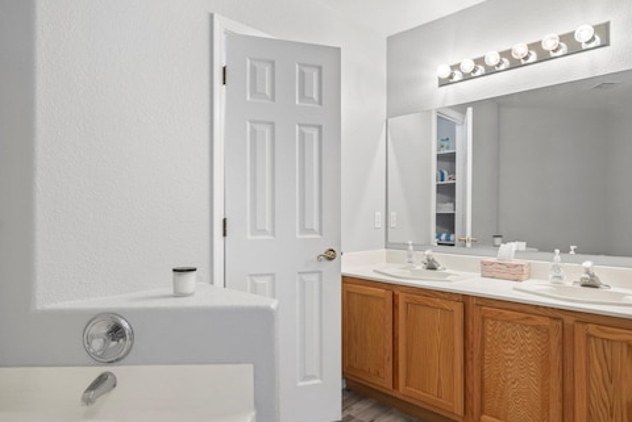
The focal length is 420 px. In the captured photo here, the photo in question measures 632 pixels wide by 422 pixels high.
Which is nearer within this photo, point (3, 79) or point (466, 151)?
point (3, 79)

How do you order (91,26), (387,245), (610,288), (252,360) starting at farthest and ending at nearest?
(387,245) → (610,288) → (91,26) → (252,360)

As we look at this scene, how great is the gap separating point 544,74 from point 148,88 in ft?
6.96

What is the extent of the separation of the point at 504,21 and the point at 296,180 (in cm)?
162

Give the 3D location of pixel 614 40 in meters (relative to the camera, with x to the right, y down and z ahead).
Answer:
(1.53, -0.88, 2.13)

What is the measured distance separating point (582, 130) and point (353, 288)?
1.58 m

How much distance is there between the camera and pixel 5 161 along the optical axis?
133 cm

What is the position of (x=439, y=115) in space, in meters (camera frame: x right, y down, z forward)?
(0.85, -0.66, 2.87)

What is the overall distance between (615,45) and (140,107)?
2322 millimetres

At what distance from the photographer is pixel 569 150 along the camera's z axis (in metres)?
2.26

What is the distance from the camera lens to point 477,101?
267 centimetres

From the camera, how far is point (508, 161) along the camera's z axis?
251 centimetres

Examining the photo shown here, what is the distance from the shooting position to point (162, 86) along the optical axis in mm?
1829

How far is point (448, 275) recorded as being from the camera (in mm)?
2547

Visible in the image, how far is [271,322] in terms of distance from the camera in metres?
1.31

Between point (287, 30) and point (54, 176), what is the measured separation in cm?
167

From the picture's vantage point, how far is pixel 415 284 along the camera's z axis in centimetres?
231

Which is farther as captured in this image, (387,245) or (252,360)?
(387,245)

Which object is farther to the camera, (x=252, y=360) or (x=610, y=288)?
(x=610, y=288)

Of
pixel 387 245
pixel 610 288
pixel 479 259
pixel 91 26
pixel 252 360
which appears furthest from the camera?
pixel 387 245

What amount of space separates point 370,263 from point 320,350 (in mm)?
909

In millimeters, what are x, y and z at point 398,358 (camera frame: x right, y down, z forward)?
(487, 872, 2413)

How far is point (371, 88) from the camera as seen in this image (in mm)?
3132
